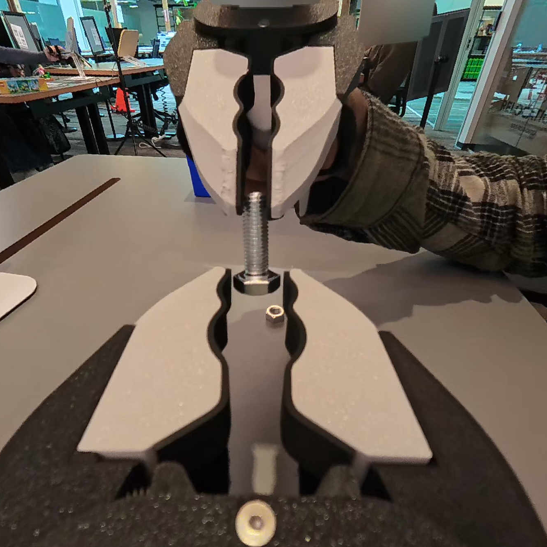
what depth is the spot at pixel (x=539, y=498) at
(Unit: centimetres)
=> 18.6
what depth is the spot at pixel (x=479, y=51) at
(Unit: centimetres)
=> 461.3
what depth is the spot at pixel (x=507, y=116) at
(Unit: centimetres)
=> 343.0
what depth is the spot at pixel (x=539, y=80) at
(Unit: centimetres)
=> 305.3
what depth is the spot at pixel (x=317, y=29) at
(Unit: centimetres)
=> 16.5
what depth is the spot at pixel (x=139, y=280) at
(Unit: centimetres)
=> 35.5
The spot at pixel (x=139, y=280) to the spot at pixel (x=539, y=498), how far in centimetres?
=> 36.3
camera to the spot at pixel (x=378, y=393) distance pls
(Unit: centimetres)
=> 7.5
